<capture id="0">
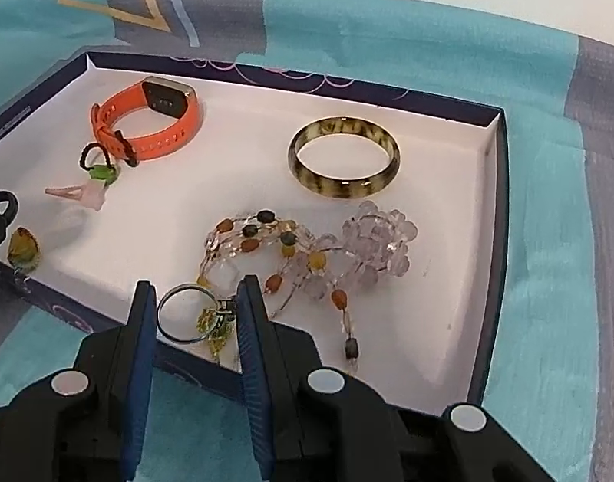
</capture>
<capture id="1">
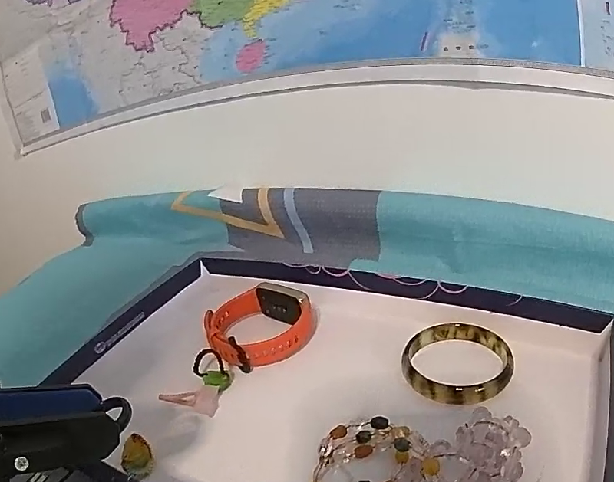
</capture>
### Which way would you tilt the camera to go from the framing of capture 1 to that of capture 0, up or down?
Down.

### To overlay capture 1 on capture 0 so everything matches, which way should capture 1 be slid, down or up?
Up.

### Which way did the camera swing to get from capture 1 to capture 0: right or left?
Right.

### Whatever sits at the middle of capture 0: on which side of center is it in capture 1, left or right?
Right.

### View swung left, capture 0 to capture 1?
Yes.

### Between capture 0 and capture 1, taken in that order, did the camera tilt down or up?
Up.

